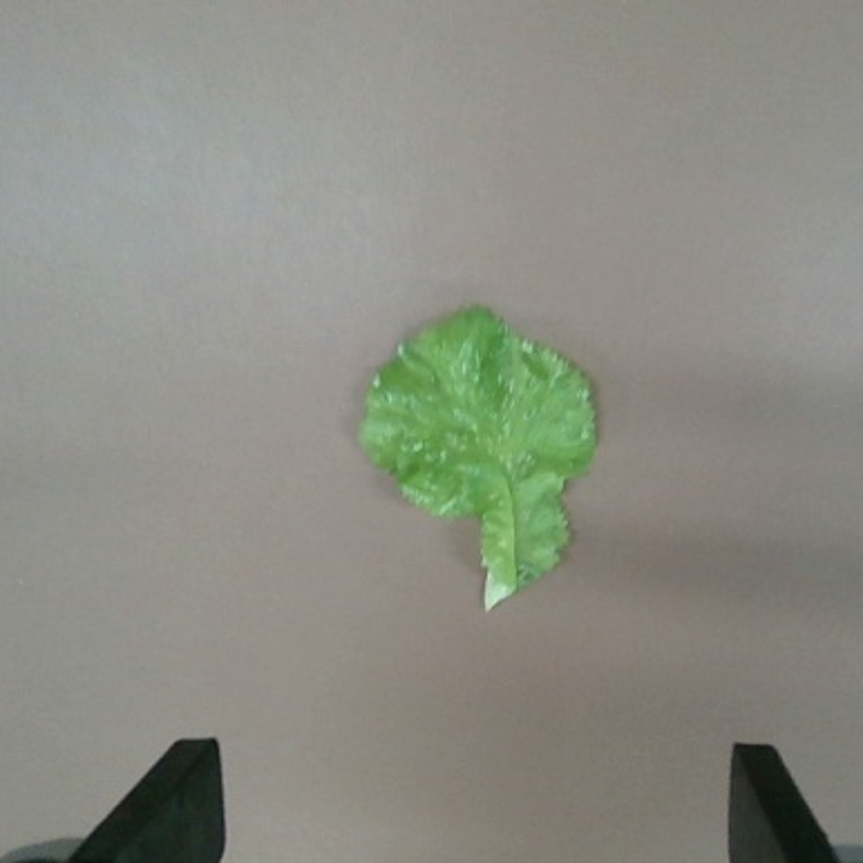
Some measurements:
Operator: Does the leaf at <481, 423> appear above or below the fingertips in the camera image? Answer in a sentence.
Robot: The leaf at <481, 423> appears above the fingertips in the camera image.
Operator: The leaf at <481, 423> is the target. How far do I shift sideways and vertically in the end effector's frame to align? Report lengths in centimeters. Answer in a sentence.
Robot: The sideways and vertical offset from the gripper's axis to the leaf at <481, 423> is 1.7 centimeters to the left and 5.7 centimeters up.
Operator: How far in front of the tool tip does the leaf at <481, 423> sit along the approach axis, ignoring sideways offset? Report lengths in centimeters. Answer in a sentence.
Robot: The forward distance from the fingertips along the gripper's axis to the leaf at <481, 423> is 32.5 centimeters.
